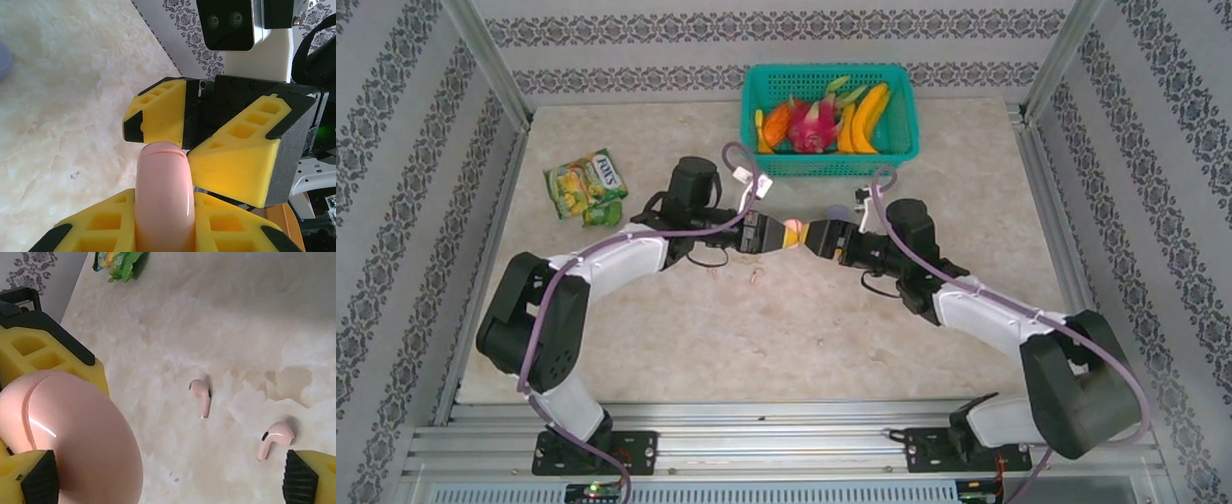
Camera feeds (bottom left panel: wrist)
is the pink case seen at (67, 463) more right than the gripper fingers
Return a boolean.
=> False
